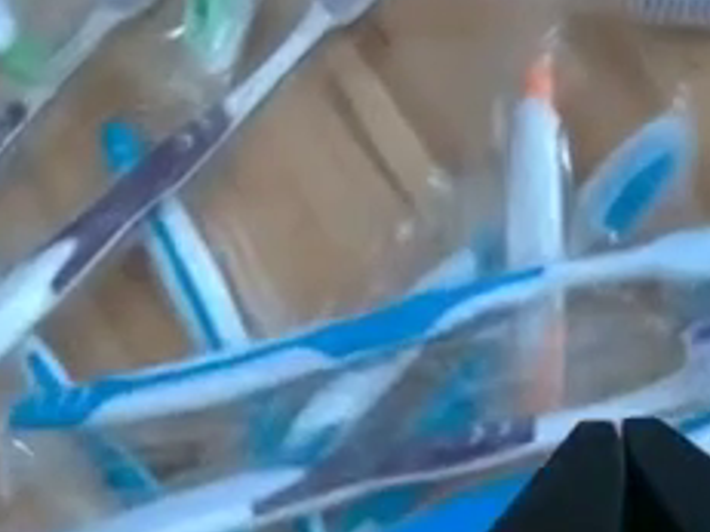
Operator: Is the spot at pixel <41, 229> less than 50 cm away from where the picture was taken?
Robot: Yes
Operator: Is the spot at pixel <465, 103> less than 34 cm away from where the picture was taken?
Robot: Yes
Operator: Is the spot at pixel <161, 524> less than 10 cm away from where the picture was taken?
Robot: No
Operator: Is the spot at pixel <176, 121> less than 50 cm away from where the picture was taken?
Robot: Yes
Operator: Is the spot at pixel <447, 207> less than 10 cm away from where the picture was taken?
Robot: No
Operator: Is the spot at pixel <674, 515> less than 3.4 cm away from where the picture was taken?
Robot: No
